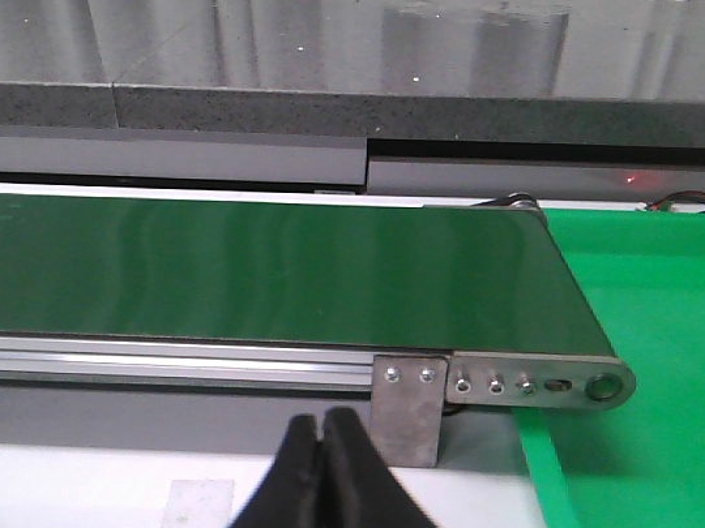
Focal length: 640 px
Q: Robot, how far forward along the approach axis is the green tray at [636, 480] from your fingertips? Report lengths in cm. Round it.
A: 16 cm.
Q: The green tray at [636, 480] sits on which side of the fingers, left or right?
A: Right.
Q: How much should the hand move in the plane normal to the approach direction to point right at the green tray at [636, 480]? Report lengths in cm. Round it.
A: 15 cm to the right, 13 cm down.
